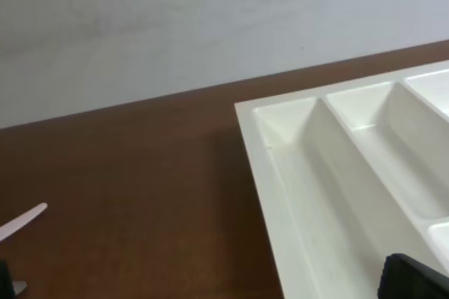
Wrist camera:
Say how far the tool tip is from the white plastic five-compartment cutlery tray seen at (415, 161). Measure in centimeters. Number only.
33.8

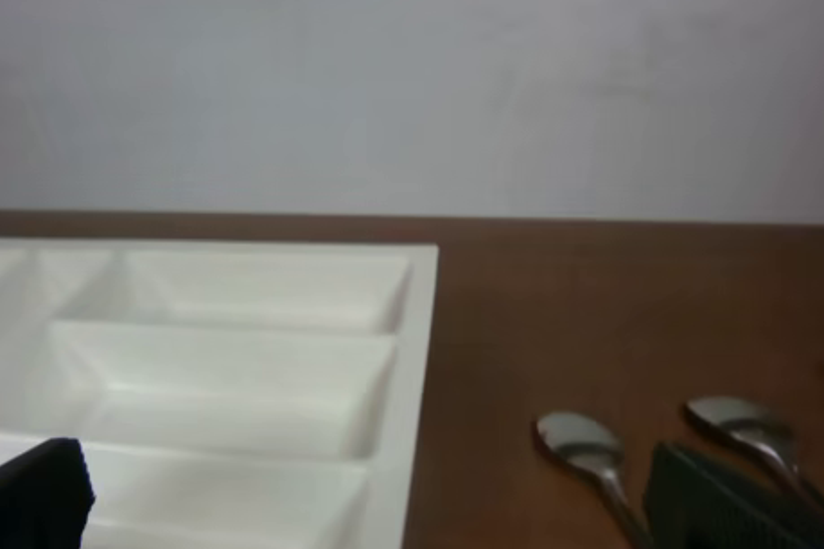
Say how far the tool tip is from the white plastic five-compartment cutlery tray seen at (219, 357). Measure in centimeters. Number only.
30.3

